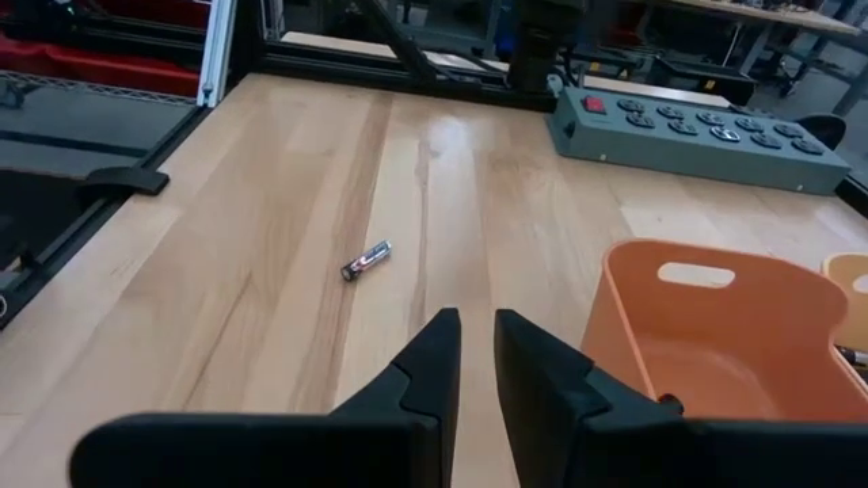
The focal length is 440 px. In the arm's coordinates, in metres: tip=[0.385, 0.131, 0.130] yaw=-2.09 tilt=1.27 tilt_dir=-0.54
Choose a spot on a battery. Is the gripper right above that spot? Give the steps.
Battery: pixel (366, 260)
Going straight down, the gripper lands: below the image
Gap right in the image ≈ -0.051 m
Gap up in the image ≈ 0.163 m
Image right, in the arm's axes = (cos(yaw), sin(yaw)) = (cos(-2.09), sin(-2.09)) = (-0.496, -0.868)
Image up, in the arm's axes = (-sin(yaw), cos(yaw)) = (0.868, -0.496)
Move = gap right * image right + gap up * image up = -0.051 * (-0.496, -0.868) + 0.163 * (0.868, -0.496) = (0.167, -0.037) m
New position = tip + move = (0.385, 0.131) + (0.167, -0.037) = (0.552, 0.094) m
Distance to move = sqrt(0.167^2 + (-0.037)^2) = 0.171 m
Lined up (within 0.02 m)? 0.171 >= 0.02, so no
